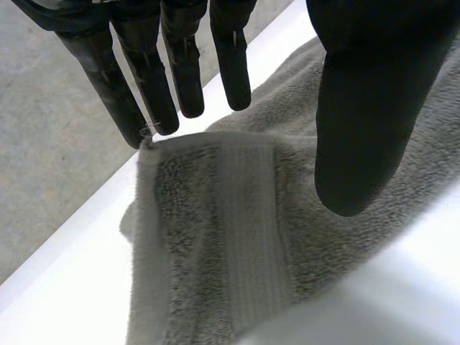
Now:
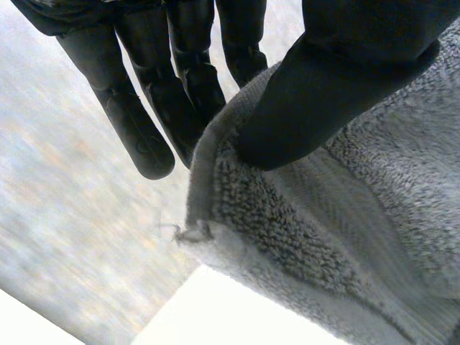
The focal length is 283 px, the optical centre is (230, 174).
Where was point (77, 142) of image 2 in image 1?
out of view
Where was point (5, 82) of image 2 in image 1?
out of view
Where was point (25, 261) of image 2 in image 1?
out of view
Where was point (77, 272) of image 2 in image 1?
out of view
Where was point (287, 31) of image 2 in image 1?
out of view
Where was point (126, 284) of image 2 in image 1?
out of view
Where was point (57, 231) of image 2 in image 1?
out of view
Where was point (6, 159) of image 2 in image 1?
out of view
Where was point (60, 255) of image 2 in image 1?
out of view
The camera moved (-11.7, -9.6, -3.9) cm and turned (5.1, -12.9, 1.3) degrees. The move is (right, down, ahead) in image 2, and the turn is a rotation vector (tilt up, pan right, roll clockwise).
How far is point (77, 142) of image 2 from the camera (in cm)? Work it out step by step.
Same point in image 1: out of view, so can't triangulate
Depth: about 61.1 cm
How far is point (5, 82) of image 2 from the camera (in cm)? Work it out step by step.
Same point in image 1: out of view, so can't triangulate
Depth: about 56.3 cm
